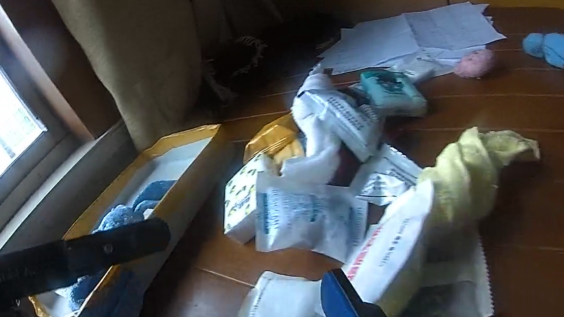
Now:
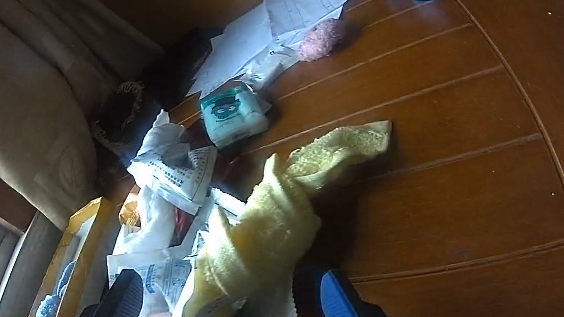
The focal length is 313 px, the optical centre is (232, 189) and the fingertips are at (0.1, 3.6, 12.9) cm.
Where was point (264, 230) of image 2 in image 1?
[482, 178]
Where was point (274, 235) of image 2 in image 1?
[487, 185]
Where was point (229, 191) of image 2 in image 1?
[402, 151]
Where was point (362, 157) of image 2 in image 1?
[530, 156]
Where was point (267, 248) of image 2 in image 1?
[482, 194]
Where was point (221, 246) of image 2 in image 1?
[458, 175]
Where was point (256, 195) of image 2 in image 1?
[467, 151]
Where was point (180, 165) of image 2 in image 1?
[360, 112]
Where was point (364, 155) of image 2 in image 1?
[530, 155]
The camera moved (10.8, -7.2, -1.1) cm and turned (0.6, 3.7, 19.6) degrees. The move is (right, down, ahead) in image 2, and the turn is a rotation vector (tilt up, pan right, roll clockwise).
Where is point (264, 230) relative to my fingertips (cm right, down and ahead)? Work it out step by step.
Match in image 1: (482, 178)
Lens distortion: too large to triangulate
Depth ≈ 15.7 cm
Right of the camera = (x − centre x) × depth ÷ focal length = (264 − 232) × 15.7 ÷ 313 = 1.6 cm
Down from the camera = (y − centre y) × depth ÷ focal length = (230 − 189) × 15.7 ÷ 313 = 2.1 cm
Offset = (right, down, depth) − fingertips = (1.6, 2.1, 15.7) − (0.1, 3.6, 12.9) = (1.5, -1.5, 2.8) cm
Between the fingers? no
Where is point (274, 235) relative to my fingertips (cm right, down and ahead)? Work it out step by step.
Match in image 1: (487, 185)
Lens distortion: too large to triangulate
Depth ≈ 15.7 cm
Right of the camera = (x − centre x) × depth ÷ focal length = (274 − 232) × 15.7 ÷ 313 = 2.1 cm
Down from the camera = (y − centre y) × depth ÷ focal length = (235 − 189) × 15.7 ÷ 313 = 2.3 cm
Offset = (right, down, depth) − fingertips = (2.1, 2.3, 15.7) − (0.1, 3.6, 12.9) = (2.0, -1.3, 2.8) cm
Between the fingers? no
